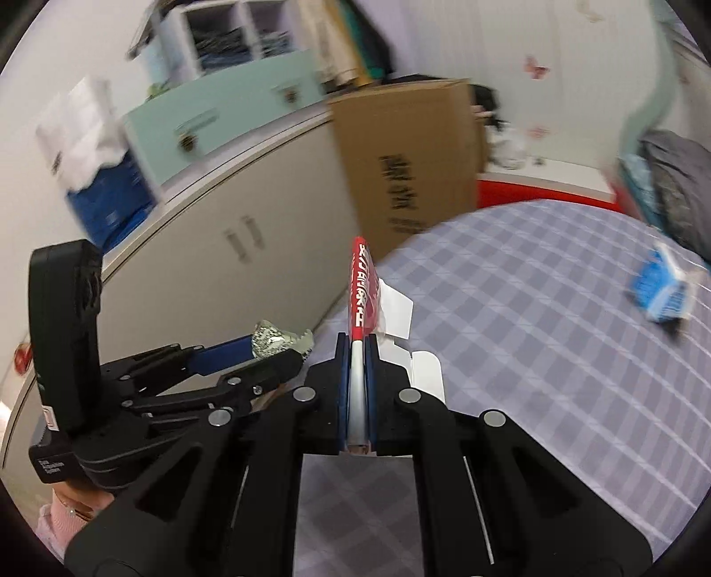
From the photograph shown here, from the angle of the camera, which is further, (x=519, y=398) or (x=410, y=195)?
(x=410, y=195)

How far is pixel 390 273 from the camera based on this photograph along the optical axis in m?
0.291

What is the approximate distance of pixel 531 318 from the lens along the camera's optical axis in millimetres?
204

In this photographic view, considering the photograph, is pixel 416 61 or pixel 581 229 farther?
pixel 416 61

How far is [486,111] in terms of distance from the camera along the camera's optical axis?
97.7cm

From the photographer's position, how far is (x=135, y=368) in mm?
119

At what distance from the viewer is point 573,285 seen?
0.212 m

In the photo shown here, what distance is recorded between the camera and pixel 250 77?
2.169 feet

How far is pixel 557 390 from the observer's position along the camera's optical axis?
152 mm

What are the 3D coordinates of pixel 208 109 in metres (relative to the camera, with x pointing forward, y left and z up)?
(0.598, 0.430, 0.475)

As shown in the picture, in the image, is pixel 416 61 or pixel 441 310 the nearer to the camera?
pixel 441 310

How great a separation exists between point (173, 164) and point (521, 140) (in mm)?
1431

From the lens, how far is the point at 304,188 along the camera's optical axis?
883mm

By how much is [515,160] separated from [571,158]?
1.275 ft

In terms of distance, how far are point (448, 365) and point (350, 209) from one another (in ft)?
3.265

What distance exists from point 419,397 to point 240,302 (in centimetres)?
78.4

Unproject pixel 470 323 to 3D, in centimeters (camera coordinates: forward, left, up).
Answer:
(22.0, -9.7, -4.3)

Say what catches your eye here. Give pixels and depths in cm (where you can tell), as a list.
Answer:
- lilac checked sheet [533,355]: 18.0 cm
- flattened red-and-white carton [362,311]: 12.7 cm
- blue-and-white package [665,293]
